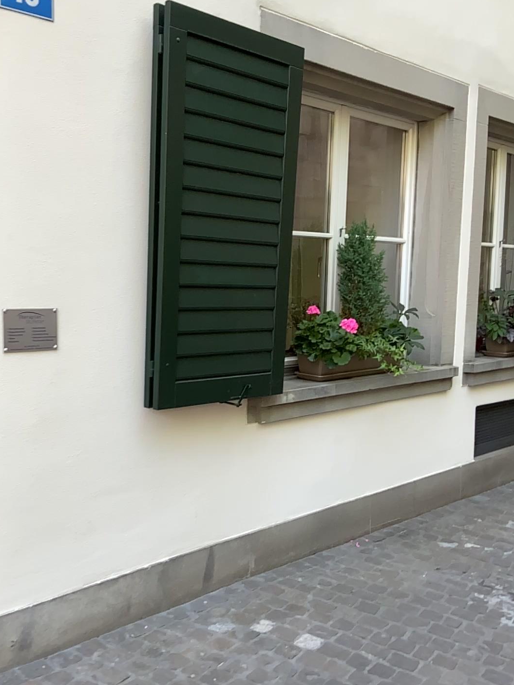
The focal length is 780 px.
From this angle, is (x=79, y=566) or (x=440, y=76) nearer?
(x=79, y=566)

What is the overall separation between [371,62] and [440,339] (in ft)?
5.91

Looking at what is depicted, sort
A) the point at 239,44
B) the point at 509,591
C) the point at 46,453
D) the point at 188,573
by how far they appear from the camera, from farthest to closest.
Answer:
the point at 509,591, the point at 188,573, the point at 239,44, the point at 46,453

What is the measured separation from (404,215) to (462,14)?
3.85 ft

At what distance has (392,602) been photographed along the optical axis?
11.2 feet

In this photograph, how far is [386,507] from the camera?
4.42 meters

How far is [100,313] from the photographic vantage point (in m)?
2.91

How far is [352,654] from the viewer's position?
2939mm

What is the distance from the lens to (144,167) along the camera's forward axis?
2.97m

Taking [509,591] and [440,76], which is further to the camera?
[440,76]

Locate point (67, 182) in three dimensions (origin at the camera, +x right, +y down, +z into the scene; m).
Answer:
(-0.67, -0.56, 2.75)

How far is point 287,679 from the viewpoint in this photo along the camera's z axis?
272cm

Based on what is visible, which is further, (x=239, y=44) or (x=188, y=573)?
(x=188, y=573)

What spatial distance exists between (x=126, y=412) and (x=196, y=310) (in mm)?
493

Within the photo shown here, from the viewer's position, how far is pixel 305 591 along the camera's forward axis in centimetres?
347

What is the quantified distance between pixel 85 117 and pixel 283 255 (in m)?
1.09

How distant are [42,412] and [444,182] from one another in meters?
3.17

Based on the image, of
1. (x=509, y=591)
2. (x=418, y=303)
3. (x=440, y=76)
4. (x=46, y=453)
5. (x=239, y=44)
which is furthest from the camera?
(x=418, y=303)

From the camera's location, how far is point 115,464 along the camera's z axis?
9.90 ft

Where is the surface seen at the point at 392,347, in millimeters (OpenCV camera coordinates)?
(721, 26, 4175)

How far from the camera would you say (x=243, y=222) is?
328 cm

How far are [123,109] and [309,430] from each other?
1818mm

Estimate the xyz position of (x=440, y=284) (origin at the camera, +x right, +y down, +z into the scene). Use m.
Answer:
(1.15, -0.36, 4.99)
